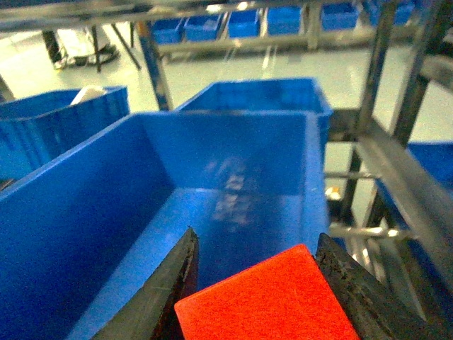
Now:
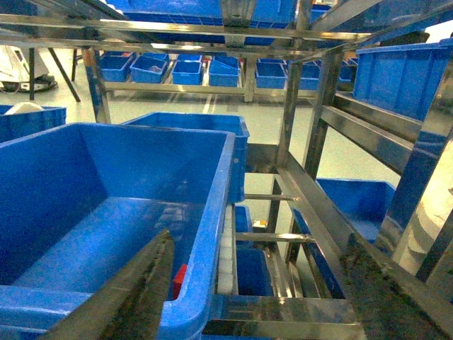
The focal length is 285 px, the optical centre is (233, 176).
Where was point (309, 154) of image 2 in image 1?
[401, 118]
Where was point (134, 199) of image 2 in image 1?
[201, 191]
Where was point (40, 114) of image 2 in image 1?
[103, 98]
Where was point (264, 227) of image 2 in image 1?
[338, 197]
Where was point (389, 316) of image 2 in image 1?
on the gripper
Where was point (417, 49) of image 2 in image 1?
out of view
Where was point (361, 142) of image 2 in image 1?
out of view
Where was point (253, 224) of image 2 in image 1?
[327, 196]
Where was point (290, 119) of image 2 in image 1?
[376, 76]
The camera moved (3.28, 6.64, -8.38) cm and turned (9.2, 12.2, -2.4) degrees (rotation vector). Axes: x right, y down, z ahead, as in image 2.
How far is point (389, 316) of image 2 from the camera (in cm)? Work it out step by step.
Match in image 1: it moves with the camera, so can't triangulate
Depth by eye ≈ 7.9 cm
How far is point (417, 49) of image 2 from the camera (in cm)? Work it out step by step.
Match in image 1: out of view, so can't triangulate
Depth by eye ≈ 65.1 cm
